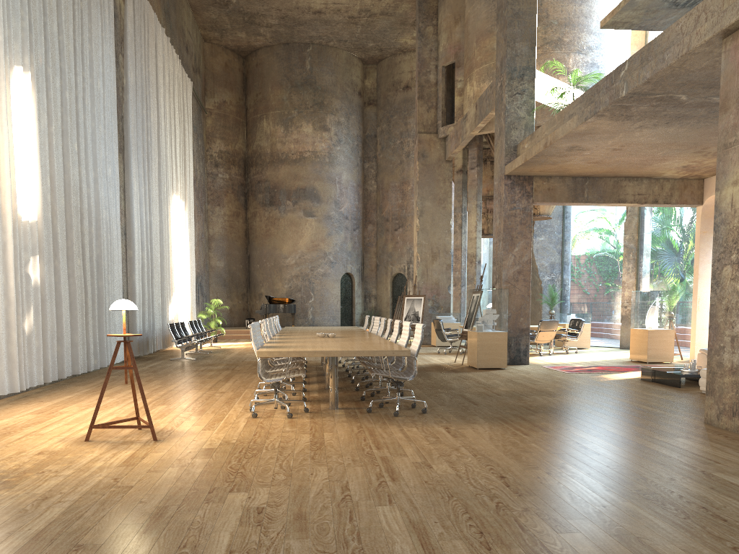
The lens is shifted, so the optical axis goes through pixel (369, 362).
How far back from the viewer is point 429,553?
314 centimetres

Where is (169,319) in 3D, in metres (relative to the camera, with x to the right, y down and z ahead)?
(-5.55, -1.21, 17.59)

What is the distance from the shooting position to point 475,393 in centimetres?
888

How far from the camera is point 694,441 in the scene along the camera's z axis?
18.9 ft

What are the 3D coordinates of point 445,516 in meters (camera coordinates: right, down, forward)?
(0.44, 0.90, 3.71)

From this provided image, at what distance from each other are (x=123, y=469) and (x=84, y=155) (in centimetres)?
825

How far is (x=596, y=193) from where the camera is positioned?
13006mm

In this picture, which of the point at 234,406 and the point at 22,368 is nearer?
the point at 234,406

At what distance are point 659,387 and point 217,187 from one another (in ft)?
67.7

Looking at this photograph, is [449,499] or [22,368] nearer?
[449,499]

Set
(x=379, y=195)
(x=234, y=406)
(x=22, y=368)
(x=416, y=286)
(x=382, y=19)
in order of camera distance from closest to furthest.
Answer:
(x=234, y=406), (x=22, y=368), (x=416, y=286), (x=382, y=19), (x=379, y=195)

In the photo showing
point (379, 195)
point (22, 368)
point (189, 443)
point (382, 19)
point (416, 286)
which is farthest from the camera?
point (379, 195)

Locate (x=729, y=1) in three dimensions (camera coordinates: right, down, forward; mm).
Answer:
(3510, -3523, 6187)

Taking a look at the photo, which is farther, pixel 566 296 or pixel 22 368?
pixel 566 296

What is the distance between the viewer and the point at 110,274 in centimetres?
1229

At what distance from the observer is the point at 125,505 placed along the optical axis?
3.91 m

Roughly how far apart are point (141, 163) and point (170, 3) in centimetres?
745

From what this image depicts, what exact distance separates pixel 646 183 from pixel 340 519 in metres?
12.0

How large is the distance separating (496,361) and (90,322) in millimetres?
7474

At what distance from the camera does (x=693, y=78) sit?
24.2 ft

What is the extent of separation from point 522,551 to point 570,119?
885cm

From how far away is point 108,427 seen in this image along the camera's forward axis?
5.77 meters

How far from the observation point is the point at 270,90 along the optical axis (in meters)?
25.4
